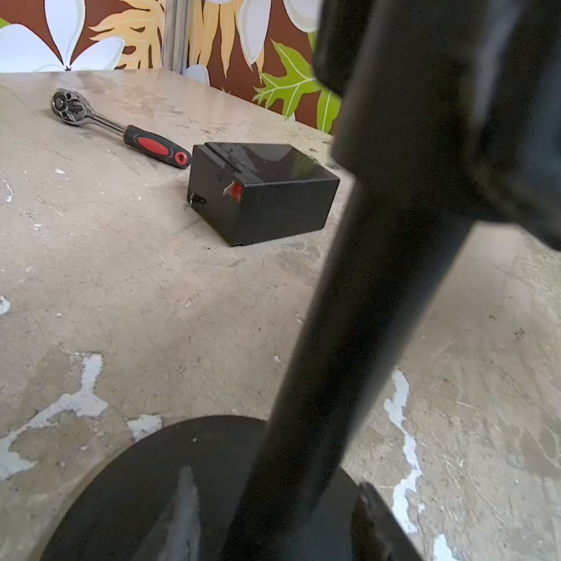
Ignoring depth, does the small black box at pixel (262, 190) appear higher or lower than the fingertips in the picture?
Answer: The small black box at pixel (262, 190) is higher in the picture.
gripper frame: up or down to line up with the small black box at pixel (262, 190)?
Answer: Move up.
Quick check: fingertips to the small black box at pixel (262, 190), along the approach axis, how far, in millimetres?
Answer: I'd say 201 millimetres.
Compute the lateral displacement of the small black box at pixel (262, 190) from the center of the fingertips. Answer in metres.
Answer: Estimate: 0.012 metres left.
